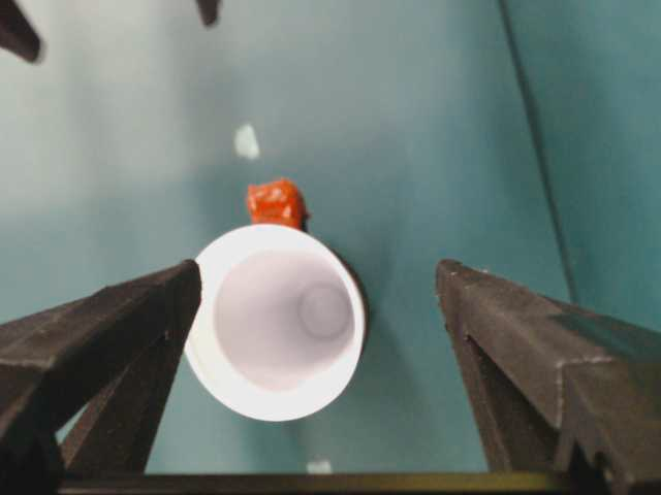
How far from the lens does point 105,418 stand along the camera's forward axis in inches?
3.69

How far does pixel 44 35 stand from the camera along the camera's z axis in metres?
0.361

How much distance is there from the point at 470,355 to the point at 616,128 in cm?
28.1

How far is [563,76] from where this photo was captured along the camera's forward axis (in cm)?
34.4

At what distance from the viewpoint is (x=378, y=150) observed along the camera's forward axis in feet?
1.145

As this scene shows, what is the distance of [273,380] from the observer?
294 mm

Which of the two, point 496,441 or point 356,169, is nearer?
point 496,441

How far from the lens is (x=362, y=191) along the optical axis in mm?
350

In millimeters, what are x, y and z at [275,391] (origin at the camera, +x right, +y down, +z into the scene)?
(-30, 50, 284)

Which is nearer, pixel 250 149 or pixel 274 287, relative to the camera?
pixel 274 287

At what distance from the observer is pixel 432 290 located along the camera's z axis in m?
0.347

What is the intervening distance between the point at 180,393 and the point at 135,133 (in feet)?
0.480

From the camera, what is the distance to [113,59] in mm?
358

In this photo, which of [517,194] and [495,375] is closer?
[495,375]

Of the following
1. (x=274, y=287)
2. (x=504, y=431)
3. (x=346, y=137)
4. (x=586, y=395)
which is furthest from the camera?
(x=346, y=137)

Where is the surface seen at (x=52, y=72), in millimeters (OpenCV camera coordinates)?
(-164, -116, 361)

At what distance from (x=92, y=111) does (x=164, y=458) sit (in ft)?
0.648

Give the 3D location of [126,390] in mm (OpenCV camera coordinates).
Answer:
(-33, 17, 99)

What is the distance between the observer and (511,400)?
0.328 ft

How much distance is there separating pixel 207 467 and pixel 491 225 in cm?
20.2

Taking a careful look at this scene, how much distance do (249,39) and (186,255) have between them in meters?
0.124

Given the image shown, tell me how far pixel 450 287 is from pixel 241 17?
0.290 meters

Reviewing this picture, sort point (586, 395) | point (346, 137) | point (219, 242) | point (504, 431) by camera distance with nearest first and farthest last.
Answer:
point (586, 395)
point (504, 431)
point (219, 242)
point (346, 137)
